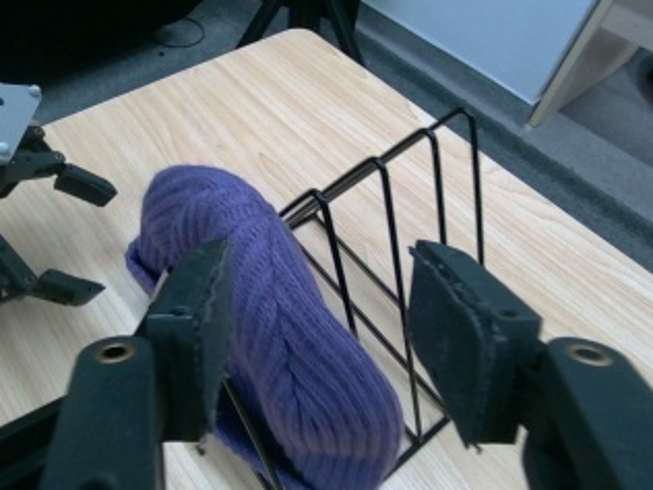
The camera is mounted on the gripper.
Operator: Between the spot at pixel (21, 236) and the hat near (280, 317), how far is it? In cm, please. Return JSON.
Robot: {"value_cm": 31.1}
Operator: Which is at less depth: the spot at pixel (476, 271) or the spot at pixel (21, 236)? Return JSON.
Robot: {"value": "spot at pixel (476, 271)"}
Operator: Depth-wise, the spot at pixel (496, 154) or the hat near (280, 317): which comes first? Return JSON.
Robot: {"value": "hat near (280, 317)"}
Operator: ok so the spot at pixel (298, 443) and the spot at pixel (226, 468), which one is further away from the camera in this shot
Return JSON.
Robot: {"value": "spot at pixel (226, 468)"}
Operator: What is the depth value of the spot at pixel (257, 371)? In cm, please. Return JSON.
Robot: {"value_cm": 16.1}
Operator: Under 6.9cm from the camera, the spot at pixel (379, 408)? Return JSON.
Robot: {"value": false}
